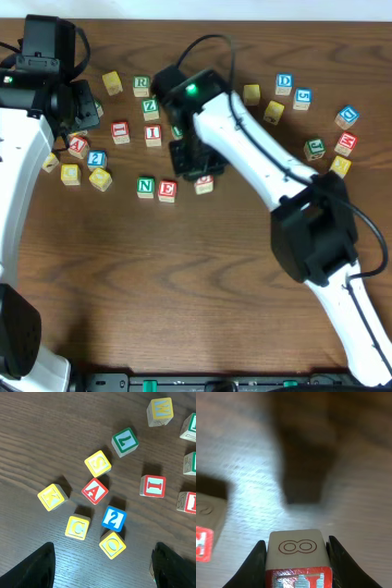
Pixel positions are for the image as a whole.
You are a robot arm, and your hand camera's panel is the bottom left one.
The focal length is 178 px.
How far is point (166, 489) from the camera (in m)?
0.284
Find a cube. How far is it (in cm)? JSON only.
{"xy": [94, 490], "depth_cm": 25.6}
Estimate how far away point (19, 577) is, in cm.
6.3
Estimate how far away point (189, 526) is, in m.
0.283
